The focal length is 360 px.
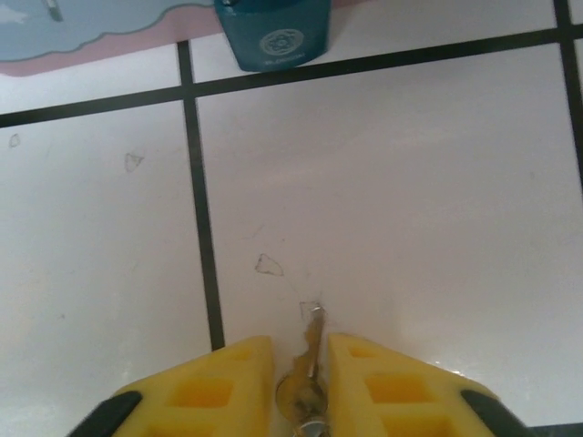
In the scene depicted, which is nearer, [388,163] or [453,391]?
[453,391]

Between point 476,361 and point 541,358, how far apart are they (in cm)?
1.6

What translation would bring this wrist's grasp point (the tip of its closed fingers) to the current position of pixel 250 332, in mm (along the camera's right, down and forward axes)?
(-13, -5, 2)

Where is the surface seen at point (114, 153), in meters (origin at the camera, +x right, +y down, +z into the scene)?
(-0.049, -0.019, 0.099)

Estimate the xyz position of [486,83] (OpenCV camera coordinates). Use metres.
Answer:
(0.051, -0.036, 0.093)

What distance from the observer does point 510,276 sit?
91 mm

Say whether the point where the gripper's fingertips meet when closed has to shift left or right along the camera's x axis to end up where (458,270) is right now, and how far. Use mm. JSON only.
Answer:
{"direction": "right", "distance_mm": 41}

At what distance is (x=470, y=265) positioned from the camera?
3.62 inches

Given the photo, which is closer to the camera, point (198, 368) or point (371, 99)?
point (198, 368)

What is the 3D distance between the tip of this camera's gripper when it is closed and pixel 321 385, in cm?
1.0

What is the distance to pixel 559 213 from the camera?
91 mm

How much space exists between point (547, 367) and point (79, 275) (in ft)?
0.411

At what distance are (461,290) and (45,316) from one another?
0.113 m

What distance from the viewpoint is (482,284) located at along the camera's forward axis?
0.300ft

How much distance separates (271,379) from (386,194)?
5.4cm

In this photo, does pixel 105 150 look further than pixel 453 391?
Yes

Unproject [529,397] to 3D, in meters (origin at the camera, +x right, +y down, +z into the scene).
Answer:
(0.060, 0.044, 0.090)

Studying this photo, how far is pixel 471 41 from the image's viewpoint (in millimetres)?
93

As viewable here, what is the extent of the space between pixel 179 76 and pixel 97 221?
0.151ft

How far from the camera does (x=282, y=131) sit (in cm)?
9.6

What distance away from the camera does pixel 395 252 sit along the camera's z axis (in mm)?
93

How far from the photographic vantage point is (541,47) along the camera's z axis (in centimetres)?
9.2

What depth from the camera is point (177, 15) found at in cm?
8.7

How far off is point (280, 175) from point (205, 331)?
46 mm
